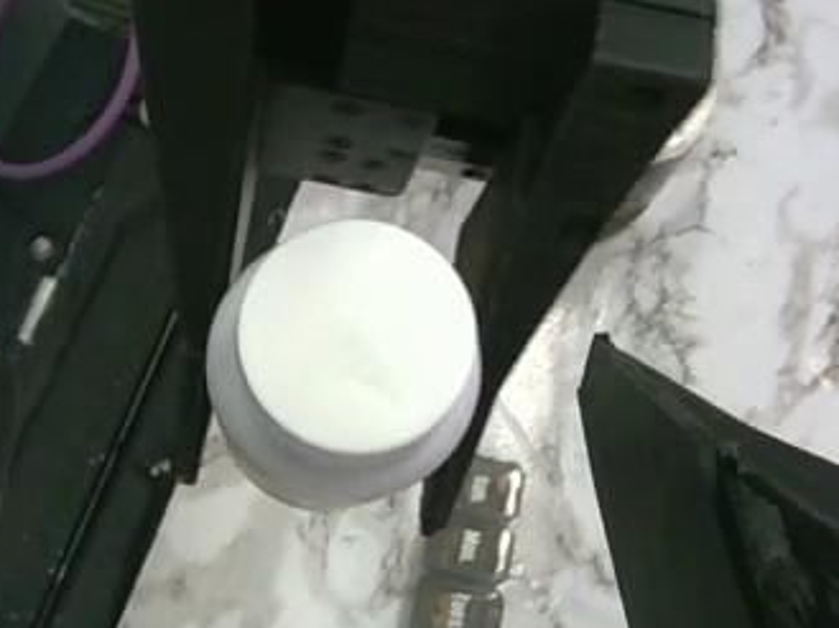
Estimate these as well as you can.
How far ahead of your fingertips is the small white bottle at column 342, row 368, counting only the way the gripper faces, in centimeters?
0.6cm.
